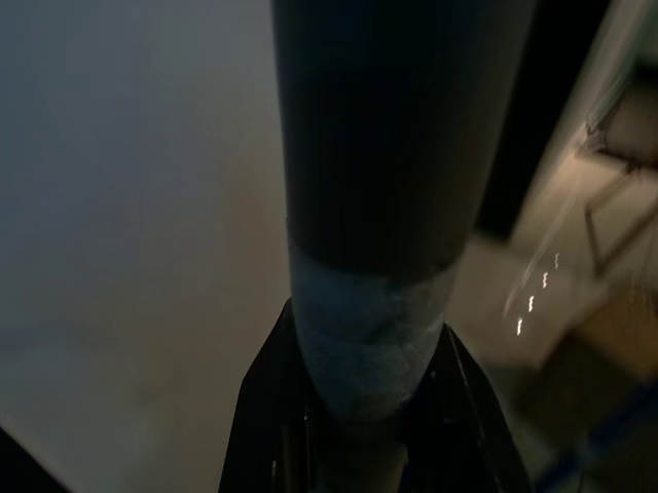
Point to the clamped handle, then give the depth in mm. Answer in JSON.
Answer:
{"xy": [372, 307], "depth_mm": 54}

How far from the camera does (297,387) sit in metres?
0.065

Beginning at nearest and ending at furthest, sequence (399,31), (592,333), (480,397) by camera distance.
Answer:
(399,31), (480,397), (592,333)

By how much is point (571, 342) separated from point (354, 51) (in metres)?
0.956

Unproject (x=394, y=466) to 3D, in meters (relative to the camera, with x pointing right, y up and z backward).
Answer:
(0.011, -0.041, -0.077)

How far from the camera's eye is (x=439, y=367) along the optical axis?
2.72 inches

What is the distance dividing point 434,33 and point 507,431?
6.1 cm

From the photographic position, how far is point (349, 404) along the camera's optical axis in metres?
0.064

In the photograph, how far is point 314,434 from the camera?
0.064 meters

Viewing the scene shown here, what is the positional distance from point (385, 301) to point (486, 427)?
27mm

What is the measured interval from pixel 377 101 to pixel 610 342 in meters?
0.970

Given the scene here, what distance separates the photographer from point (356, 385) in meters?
0.061

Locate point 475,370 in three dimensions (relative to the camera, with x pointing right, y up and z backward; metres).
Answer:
(0.024, -0.021, -0.072)

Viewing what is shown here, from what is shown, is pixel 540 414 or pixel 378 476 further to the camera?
pixel 540 414

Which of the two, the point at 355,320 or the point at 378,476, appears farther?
the point at 378,476

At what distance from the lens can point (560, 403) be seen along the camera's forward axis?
858 millimetres

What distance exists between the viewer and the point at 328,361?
0.061 metres

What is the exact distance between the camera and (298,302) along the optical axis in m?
0.062
